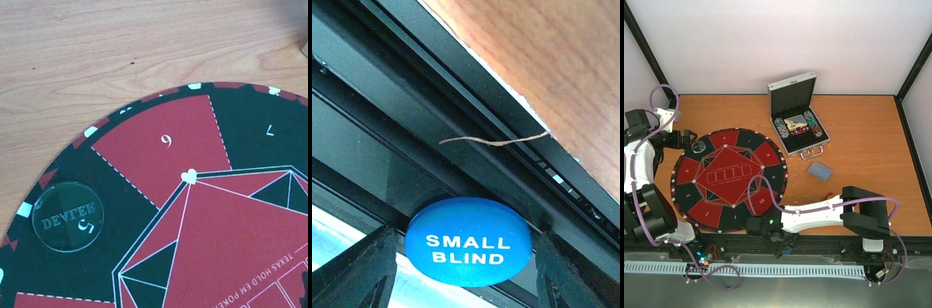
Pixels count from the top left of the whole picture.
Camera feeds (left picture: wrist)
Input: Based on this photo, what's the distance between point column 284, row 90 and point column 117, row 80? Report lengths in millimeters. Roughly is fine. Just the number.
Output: 196
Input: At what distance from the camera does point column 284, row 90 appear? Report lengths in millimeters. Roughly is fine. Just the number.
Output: 388
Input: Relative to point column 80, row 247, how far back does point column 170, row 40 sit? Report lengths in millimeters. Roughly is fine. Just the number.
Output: 112
